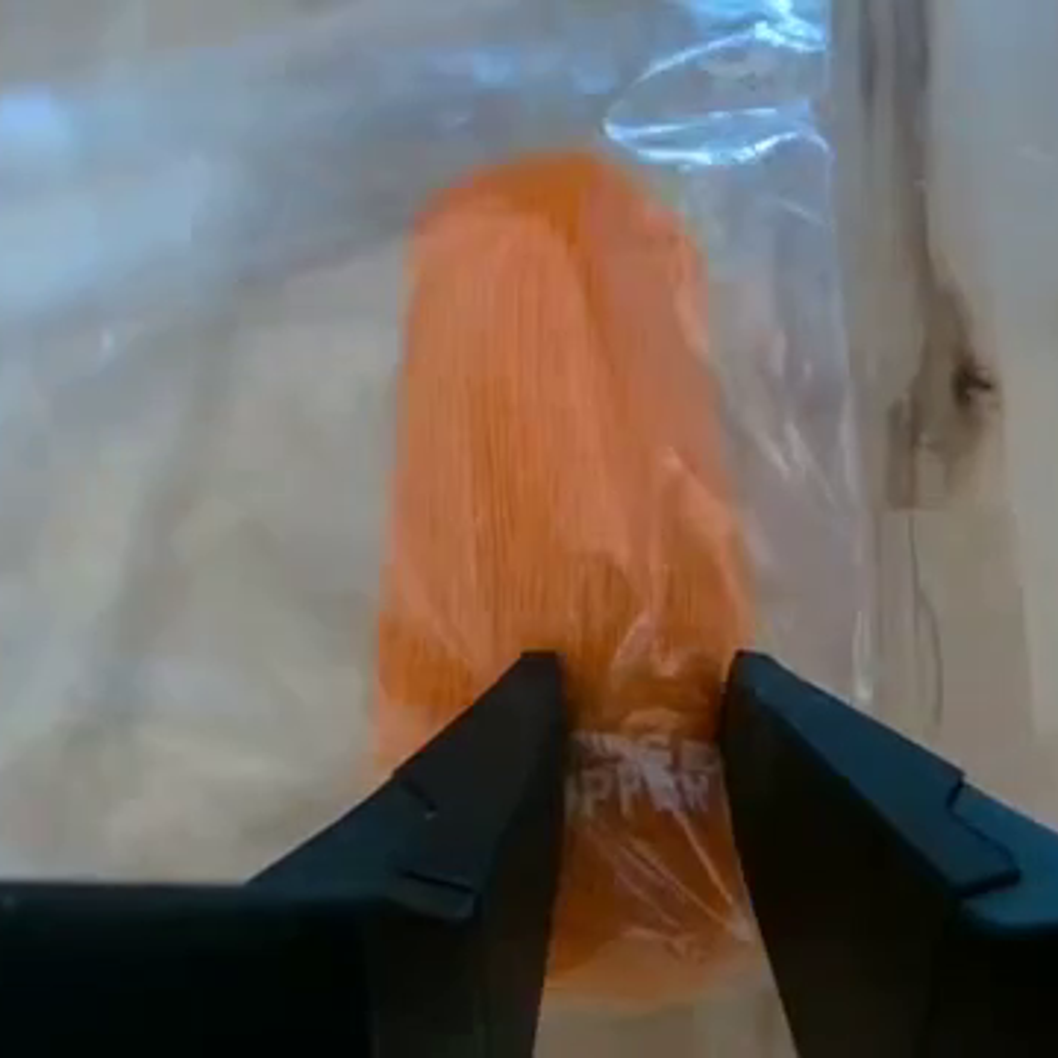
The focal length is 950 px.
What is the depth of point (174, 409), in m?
0.172
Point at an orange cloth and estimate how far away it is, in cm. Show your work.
Location: (562, 515)
Opposite edges: (386, 577), (745, 577)
Span in the image = 745 - 386 = 359 px
Real span ≈ 4.4 cm
Distance from the camera = focal length · real span / span in the image = 950 · 4.4 / 359 = 11.6 cm
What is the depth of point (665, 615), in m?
0.110
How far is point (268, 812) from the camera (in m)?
0.140
